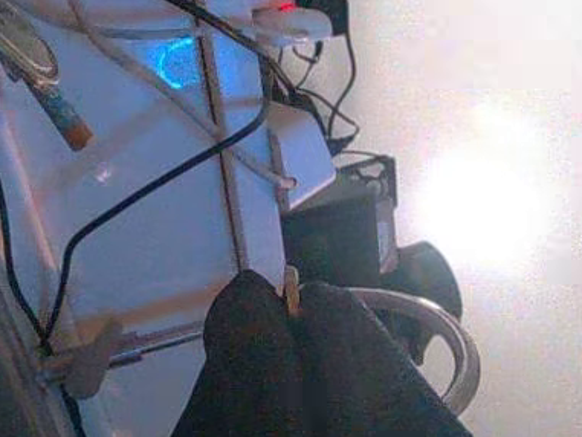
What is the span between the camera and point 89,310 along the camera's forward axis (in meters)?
0.53

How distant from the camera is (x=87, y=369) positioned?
0.46 meters

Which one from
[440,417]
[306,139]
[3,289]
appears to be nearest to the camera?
[440,417]

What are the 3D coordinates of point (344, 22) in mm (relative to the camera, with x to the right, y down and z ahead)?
(46, -172, 565)

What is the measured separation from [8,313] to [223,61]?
0.24 meters

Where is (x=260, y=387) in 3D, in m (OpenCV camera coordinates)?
(-0.003, 0.019, 0.068)

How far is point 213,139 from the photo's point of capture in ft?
1.65

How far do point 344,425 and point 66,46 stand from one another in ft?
1.43

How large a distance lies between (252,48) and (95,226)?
18.3cm

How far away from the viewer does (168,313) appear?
0.56m

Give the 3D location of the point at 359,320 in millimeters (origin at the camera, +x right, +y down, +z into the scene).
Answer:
(9, 13, 81)

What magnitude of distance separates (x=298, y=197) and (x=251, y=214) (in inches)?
1.71

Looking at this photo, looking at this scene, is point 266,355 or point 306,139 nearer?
point 266,355

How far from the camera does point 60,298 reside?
0.49 m

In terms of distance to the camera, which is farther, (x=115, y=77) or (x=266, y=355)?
(x=115, y=77)

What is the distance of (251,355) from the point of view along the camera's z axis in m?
0.07

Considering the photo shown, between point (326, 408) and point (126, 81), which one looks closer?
point (326, 408)

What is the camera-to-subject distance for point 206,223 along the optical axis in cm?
53.2

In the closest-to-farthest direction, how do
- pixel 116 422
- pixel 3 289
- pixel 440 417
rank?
1. pixel 440 417
2. pixel 3 289
3. pixel 116 422

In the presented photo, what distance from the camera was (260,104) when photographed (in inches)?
18.99

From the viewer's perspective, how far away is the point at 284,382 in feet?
0.23

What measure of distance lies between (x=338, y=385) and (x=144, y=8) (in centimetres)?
42.4

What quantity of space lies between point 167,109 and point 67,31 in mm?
91
